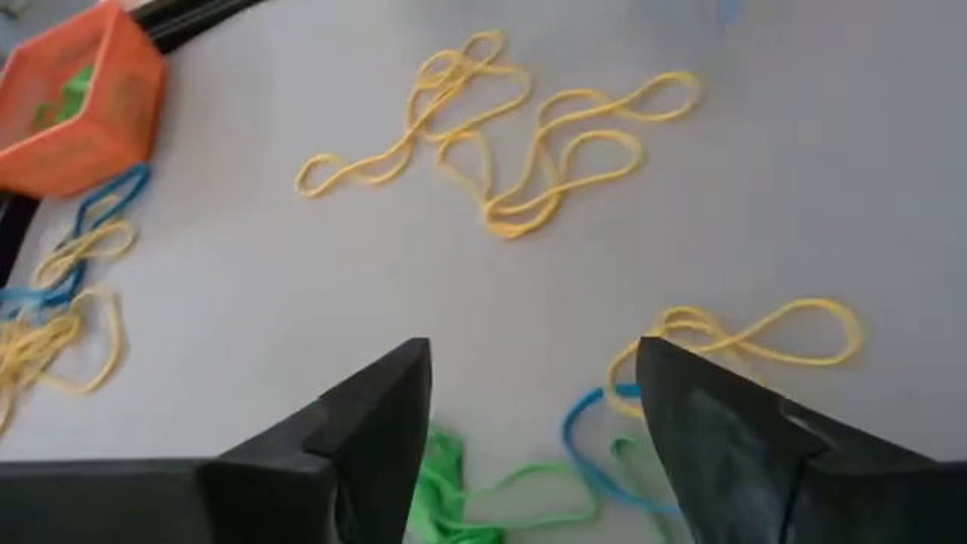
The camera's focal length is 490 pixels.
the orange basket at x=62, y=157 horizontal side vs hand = left
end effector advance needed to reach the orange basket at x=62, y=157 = 26.0 centimeters
